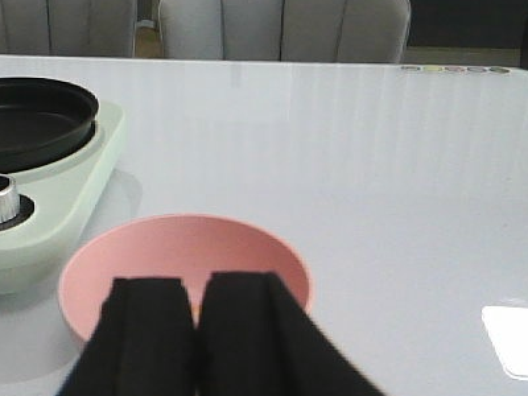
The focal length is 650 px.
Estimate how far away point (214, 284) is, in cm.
10.9
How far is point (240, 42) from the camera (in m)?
1.347
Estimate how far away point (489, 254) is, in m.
0.462
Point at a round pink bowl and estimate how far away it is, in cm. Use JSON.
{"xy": [186, 247], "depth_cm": 39.1}
